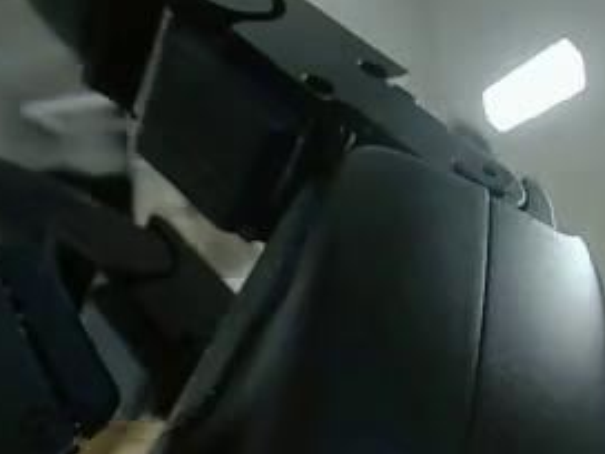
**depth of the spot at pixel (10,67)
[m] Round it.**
2.75 m

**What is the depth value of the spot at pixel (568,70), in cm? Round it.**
275 cm

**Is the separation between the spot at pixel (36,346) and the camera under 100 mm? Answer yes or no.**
yes

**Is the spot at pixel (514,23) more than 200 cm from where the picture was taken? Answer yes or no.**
yes

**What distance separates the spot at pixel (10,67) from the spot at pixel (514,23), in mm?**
2095 mm

